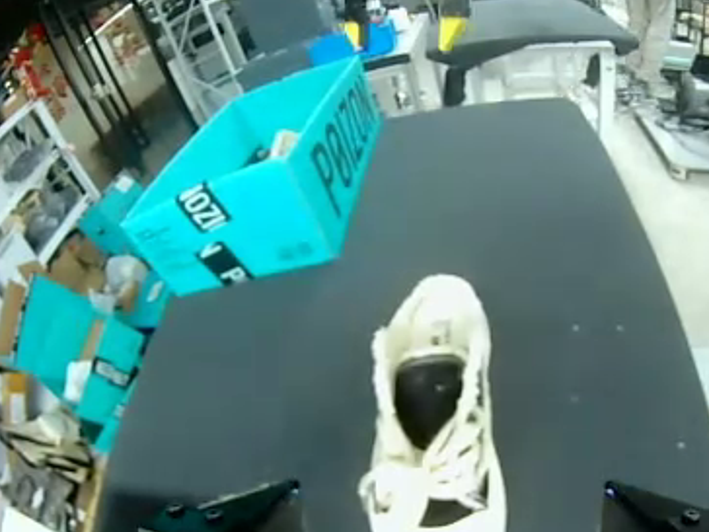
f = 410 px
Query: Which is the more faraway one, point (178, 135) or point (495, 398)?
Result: The farther one is point (178, 135).
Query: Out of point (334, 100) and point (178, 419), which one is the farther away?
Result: Point (334, 100) is more distant.
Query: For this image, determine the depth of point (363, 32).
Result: 387 mm from the camera.
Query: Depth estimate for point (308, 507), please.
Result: The depth is 309 mm.
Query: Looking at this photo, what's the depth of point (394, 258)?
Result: Estimated at 488 mm.
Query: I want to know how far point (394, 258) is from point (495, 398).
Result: It comes to 220 mm.
